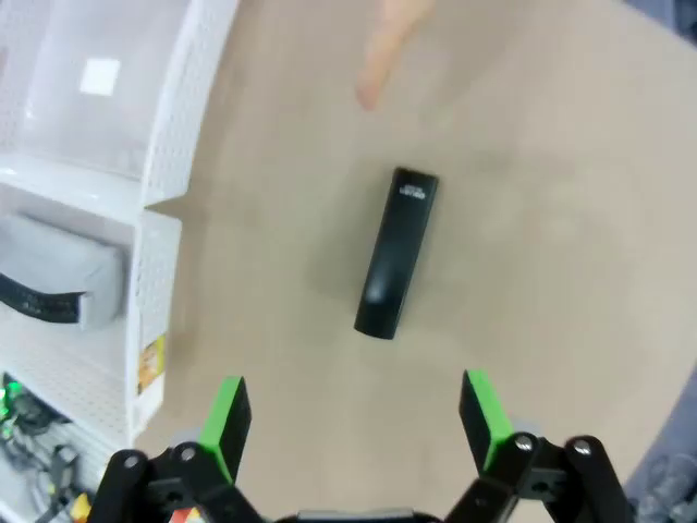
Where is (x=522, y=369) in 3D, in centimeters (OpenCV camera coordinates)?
(13.7, 8.2, 29.5)

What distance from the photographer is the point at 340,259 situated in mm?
298

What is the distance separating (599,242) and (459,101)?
0.498 ft

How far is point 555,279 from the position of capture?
10.88 inches

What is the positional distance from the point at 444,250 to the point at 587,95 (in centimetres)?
16.7

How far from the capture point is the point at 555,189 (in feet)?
0.862

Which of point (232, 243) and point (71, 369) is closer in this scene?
point (232, 243)

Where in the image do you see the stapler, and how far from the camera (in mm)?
(394, 254), 247 mm

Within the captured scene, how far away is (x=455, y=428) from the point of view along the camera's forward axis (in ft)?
1.029

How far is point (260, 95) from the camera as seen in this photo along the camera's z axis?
11.05 inches

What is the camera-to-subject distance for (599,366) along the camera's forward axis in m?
0.284

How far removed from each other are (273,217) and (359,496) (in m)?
0.274

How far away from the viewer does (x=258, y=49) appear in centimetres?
27.3

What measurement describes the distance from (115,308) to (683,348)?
527mm

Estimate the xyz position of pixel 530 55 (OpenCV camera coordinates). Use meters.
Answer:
(0.132, -0.160, 0.244)

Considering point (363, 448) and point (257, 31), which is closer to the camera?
point (257, 31)

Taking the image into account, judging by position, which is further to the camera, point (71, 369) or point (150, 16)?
point (71, 369)

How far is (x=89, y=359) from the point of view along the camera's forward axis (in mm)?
360
